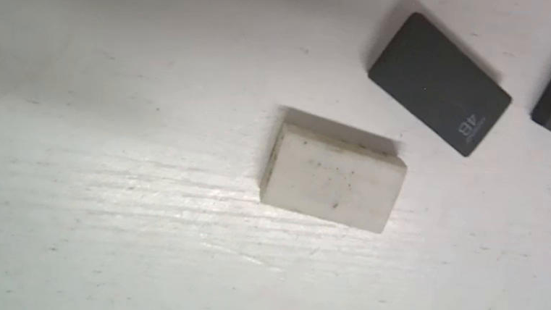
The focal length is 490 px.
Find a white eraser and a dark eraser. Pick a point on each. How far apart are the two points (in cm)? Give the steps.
White eraser: pixel (334, 180), depth ≈ 15.9 cm
Dark eraser: pixel (426, 74), depth ≈ 15.8 cm
Gap across the image ≈ 4.4 cm
Depth gap = 15.9 - 15.8 = 0.1 cm
Distance = √(gap across the image² + depth gap²) = √(4.4² + 0.1²) = 4.4 cm
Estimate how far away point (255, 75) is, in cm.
15.4
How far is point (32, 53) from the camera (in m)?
0.14
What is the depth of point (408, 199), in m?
0.18
